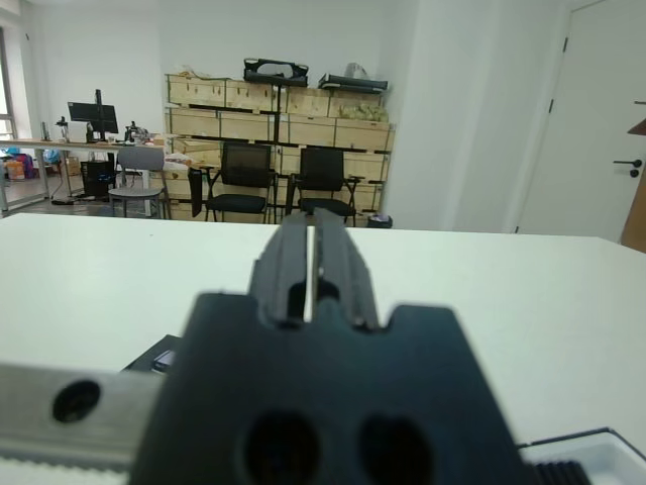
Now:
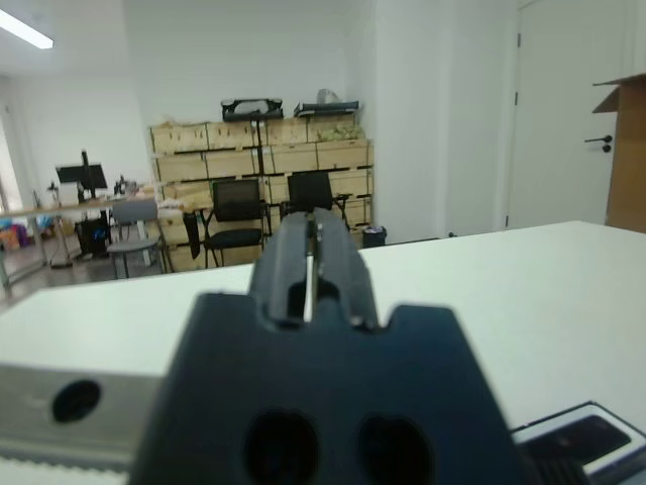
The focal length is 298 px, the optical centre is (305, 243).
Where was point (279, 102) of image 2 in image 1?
[304, 69]
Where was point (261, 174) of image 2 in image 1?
[275, 142]
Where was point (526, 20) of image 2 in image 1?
[577, 25]
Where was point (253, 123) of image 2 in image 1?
[275, 87]
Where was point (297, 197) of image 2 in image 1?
[307, 172]
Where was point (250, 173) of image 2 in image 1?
[264, 139]
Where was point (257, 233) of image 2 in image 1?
[262, 202]
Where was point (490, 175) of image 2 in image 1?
[509, 181]
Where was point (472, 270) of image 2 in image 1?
[480, 266]
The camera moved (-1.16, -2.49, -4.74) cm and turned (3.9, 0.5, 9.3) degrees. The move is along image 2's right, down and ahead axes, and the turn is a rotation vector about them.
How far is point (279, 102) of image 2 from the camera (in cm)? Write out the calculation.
In image 1: (304, 69)
Lens distortion: small
Corrected for the turn = (304, 69) rotated by (-3.9, -0.5, -9.3) degrees = (276, 98)
Disparity in y = 98 - 102 = -4 px, too small to triangulate
Estimated depth ≈ 292.9 cm
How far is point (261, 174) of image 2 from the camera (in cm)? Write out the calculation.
In image 1: (275, 142)
Lens distortion: small
Corrected for the turn = (275, 142) rotated by (-3.9, -0.5, -9.3) degrees = (259, 170)
Disparity in y = 170 - 174 = -4 px, too small to triangulate
Estimated depth ≈ 300.2 cm
